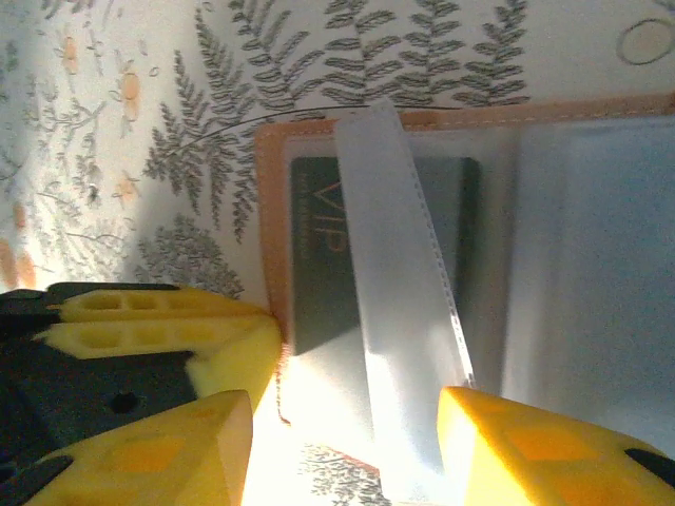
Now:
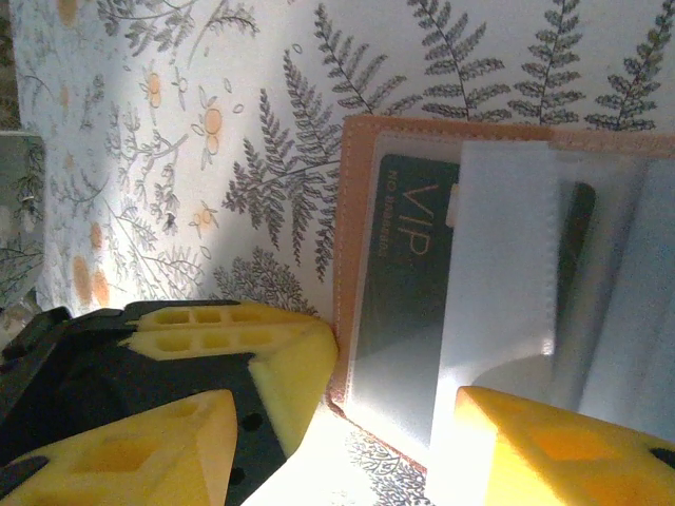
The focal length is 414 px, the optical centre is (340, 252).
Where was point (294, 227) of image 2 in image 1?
[212, 190]
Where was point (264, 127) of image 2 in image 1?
[180, 89]
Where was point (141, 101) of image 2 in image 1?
[58, 68]
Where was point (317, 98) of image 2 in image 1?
[229, 57]
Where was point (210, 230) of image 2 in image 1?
[133, 200]
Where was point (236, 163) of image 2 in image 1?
[155, 129]
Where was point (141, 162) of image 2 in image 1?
[61, 134]
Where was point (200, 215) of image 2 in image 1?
[123, 185]
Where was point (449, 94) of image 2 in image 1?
[348, 47]
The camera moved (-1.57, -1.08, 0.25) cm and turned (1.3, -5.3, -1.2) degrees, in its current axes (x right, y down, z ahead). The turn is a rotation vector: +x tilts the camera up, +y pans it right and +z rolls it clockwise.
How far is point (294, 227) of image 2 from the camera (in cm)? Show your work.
Match in image 1: (212, 190)
Lens distortion: small
Corrected for the turn = (212, 190) rotated by (-1.3, 5.3, 1.2) degrees = (254, 199)
Shift in x = 254 − 294 = -40 px
Pixels from centre = 254 − 340 = -86 px
Depth = (focal length × move right − pixels from centre × move ahead) / shift = (414 × (-1.57) − (-86) × 0.25) / (-40) = (-649.98 − (-21.5)) / (-40) = -628.48 / (-40) = 15.7 cm
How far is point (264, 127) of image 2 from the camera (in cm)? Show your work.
Match in image 1: (180, 89)
Lens distortion: small
Corrected for the turn = (180, 89) rotated by (-1.3, 5.3, 1.2) degrees = (227, 102)
Shift in x = 227 − 264 = -37 px
Pixels from centre = 227 − 340 = -113 px
Depth = (focal length × move right − pixels from centre × move ahead) / shift = (414 × (-1.57) − (-113) × 0.25) / (-37) = (-649.98 − (-28.25)) / (-37) = -621.73 / (-37) = 16.8 cm
